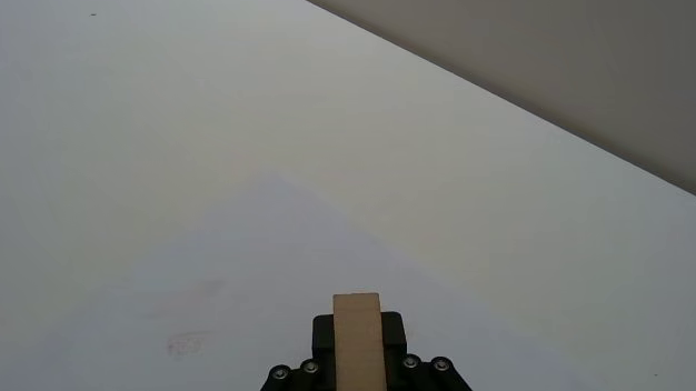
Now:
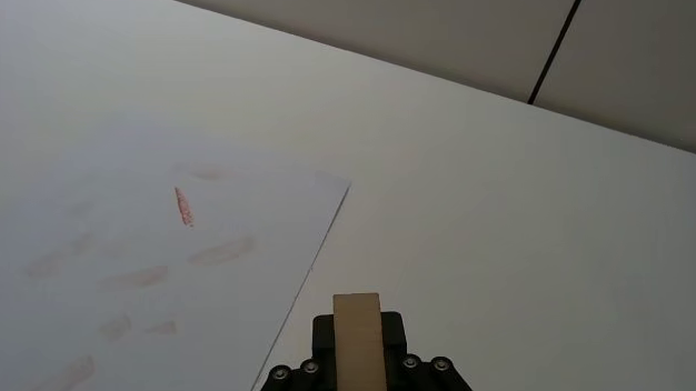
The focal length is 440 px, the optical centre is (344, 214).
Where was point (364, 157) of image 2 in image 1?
[592, 316]
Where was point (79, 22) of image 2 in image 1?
[209, 21]
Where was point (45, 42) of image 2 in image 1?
[163, 41]
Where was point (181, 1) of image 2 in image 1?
[336, 13]
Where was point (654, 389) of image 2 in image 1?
out of view
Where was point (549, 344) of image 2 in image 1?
out of view
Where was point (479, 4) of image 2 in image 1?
out of view
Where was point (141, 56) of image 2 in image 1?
[280, 81]
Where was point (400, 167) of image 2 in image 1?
[652, 349]
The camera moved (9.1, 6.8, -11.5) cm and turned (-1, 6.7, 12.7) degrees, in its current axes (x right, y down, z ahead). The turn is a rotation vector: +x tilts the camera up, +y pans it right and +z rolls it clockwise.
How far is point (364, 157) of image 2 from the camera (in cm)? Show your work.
In image 1: (592, 316)
Lens distortion: small
Without the rotation = (592, 316) rotated by (1, -6.7, -12.7) degrees = (542, 254)
Parallax in x = 542 - 364 = 178 px
Pixels from centre = 542 - 344 = 198 px
Depth = (focal length * move right - pixels from centre * move ahead) / parallax = (440 * 9.1 - 198 * (-11.5)) / 178 = (4004 - (-2277)) / 178 = 6281 / 178 = 35.3 cm
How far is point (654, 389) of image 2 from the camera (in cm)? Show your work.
In image 1: out of view, so can't triangulate
Depth ~ 25.5 cm
